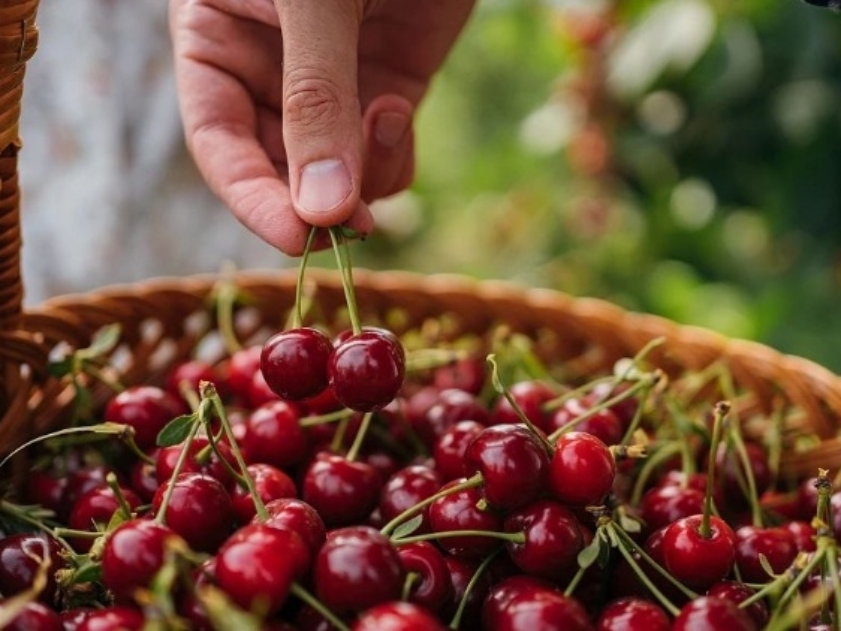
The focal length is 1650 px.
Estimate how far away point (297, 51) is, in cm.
44.3
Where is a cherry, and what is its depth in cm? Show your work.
Location: (356, 570)
Opposite edges: (313, 582), (398, 559)
Size in the image = √((398 - 313)² + (582 - 559)²) = 88 px
Physical size ≈ 2.1 cm
Distance from the camera = focal length × physical size / size in the image = 1650 × 2.1 / 88 = 39.4 cm
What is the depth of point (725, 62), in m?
0.752
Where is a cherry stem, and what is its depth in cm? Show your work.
Location: (711, 467)
Opposite edges: (704, 537), (722, 401)
Size in the image = √((722 - 704)² + (537 - 401)²) = 137 px
Physical size ≈ 3.7 cm
Distance from the camera = focal length × physical size / size in the image = 1650 × 3.7 / 137 = 44.6 cm
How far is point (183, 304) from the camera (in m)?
0.586
